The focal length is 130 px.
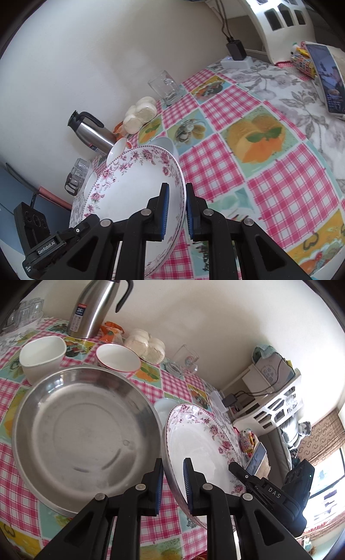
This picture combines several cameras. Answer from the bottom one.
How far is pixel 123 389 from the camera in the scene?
0.222 metres

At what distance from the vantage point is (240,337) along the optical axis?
489 mm

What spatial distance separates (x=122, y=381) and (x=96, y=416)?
0.079 meters

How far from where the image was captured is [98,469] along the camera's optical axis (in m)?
0.154

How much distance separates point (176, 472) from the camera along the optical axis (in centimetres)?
14.0

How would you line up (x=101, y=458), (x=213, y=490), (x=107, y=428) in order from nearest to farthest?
(x=213, y=490), (x=101, y=458), (x=107, y=428)

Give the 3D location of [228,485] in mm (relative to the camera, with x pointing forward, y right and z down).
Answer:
(186, 91, 92)

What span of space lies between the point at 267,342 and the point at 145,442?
82.5cm

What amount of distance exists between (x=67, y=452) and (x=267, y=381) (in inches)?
30.58

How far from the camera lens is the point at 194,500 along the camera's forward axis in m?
0.071

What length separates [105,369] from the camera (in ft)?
0.648

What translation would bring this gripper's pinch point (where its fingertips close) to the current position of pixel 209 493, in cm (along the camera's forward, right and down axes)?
(-5.9, 2.3, 0.5)

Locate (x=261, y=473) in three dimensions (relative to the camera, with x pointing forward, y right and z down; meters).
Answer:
(0.488, 0.420, 0.210)

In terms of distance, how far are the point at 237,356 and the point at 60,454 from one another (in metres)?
0.812

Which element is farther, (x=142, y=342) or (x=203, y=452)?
(x=142, y=342)

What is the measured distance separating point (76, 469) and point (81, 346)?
349mm

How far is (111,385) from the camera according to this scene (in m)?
0.211

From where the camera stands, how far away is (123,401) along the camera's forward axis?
0.742 ft

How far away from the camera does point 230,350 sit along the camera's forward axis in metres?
0.557

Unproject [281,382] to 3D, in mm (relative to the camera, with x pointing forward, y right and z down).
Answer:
(443, 522, -220)

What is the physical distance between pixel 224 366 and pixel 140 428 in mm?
648

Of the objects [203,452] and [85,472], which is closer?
[85,472]

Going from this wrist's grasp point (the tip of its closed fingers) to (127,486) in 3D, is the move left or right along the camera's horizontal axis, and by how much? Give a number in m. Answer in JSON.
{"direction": "left", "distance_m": 0.062}

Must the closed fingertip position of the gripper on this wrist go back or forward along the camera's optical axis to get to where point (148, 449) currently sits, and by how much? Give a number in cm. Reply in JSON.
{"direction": "forward", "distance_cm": 8.0}

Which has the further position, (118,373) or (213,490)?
(118,373)

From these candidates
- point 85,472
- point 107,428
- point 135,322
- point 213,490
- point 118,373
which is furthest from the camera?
point 135,322

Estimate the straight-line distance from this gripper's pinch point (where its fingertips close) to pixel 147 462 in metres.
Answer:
0.079
